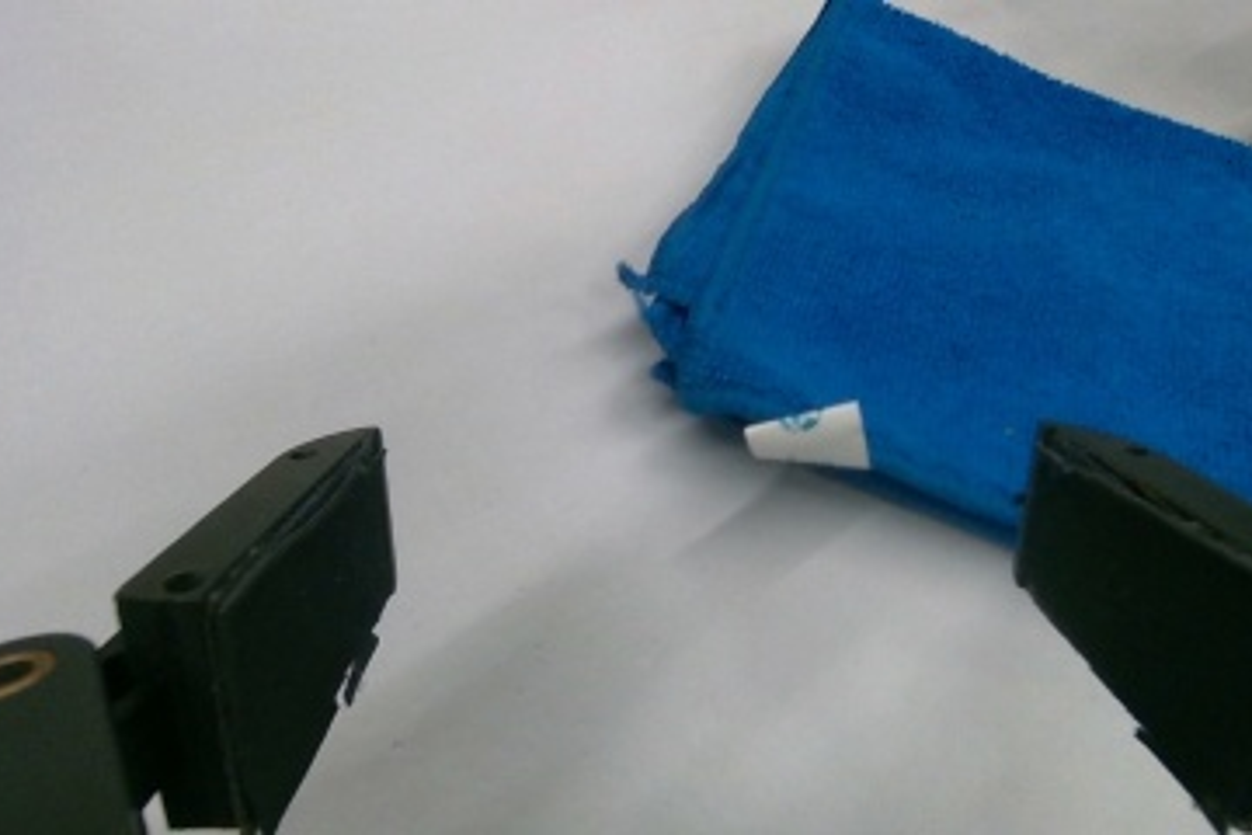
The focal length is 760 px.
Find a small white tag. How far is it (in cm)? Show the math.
Position in the image: (812, 433)
Edge pixels: (745, 434), (864, 434)
Apparent size = 864 - 745 = 119 px
Physical size ≈ 2.3 cm
Distance = focal length * physical size / apparent size = 760 * 2.3 / 119 = 14.7 cm
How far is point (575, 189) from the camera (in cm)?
20.5
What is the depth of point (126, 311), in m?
0.168
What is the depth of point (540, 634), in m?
0.139
